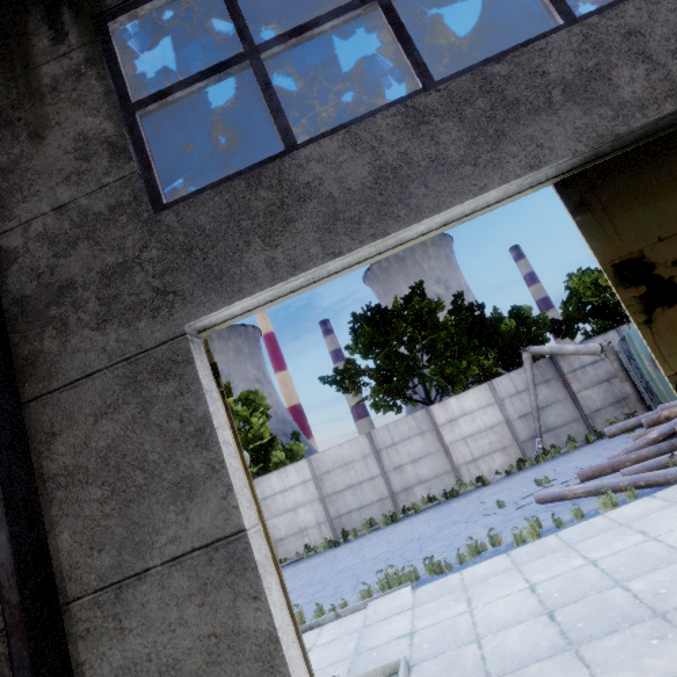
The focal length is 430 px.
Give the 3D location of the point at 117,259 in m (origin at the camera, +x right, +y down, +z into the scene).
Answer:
(-1.59, -0.57, 3.25)

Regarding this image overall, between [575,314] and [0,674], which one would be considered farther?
[575,314]

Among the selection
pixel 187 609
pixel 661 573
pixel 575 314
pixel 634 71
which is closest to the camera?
pixel 187 609

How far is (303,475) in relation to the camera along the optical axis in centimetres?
1935

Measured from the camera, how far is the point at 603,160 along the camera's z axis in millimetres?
2924

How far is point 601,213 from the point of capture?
2855mm

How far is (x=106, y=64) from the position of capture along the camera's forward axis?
3.74 metres

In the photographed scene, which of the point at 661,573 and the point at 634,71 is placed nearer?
the point at 634,71

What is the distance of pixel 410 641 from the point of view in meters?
6.51

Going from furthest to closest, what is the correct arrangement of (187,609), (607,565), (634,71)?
(607,565), (634,71), (187,609)

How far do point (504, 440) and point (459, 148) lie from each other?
17293mm

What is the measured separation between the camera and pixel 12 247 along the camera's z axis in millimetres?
3452

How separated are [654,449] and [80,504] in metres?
12.1

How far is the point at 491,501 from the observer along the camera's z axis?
13.3 m

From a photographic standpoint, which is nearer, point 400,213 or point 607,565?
point 400,213

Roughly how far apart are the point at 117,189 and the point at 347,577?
1159cm

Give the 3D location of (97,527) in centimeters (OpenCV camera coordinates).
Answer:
(-152, 120, 284)

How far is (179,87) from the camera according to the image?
141 inches

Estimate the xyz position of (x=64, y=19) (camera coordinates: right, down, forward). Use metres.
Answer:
(-2.33, -2.73, 3.88)

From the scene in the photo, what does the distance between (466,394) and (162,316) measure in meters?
17.4

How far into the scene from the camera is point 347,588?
426 inches

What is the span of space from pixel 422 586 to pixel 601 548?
3.53 meters

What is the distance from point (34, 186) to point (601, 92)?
166 inches
